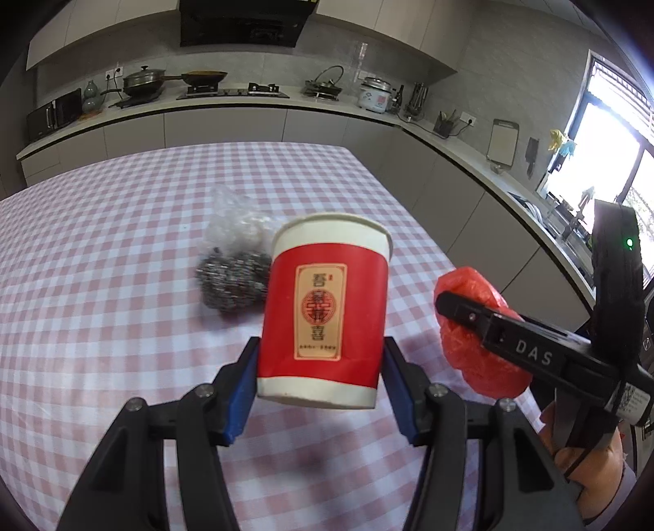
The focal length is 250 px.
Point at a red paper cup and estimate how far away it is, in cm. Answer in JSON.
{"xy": [325, 306], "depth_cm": 9.7}
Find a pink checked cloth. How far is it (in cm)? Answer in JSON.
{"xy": [323, 461], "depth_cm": 13.8}
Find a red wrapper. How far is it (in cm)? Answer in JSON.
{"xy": [496, 378], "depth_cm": 11.2}
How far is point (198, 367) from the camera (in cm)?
16.5
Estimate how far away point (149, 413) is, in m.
0.063
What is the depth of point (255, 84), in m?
1.310
